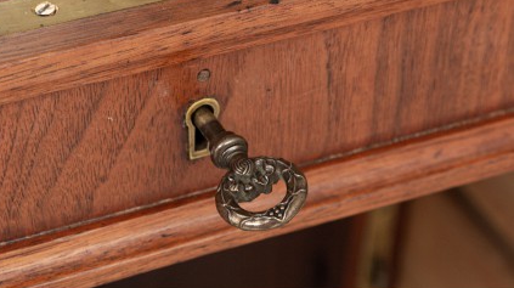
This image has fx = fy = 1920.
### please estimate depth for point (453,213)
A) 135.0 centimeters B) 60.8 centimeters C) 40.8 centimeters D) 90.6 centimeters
B

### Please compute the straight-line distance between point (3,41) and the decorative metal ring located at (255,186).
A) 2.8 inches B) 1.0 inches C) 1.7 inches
A

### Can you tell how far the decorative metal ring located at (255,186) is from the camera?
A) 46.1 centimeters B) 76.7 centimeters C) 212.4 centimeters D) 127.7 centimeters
A

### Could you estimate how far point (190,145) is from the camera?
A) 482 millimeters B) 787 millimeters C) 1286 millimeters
A

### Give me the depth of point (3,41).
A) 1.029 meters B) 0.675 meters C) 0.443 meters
C

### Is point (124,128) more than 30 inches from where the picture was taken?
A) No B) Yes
A

